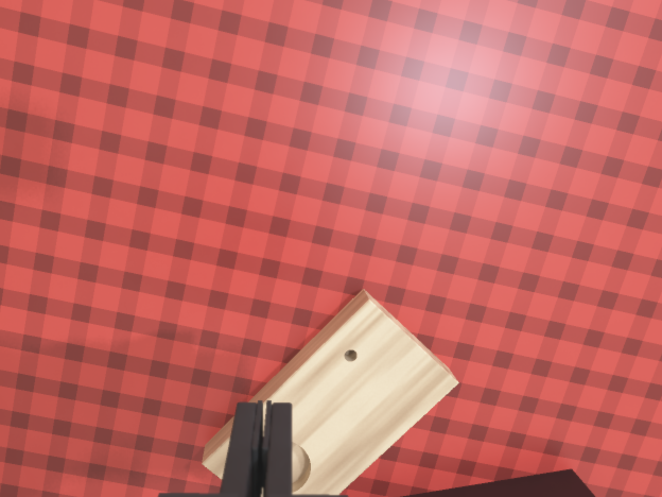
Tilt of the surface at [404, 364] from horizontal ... 0 deg
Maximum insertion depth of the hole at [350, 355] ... 0.7 centimeters
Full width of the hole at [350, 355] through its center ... 0.5 centimeters
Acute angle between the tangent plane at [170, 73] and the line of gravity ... 90 deg
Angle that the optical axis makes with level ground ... 74 deg
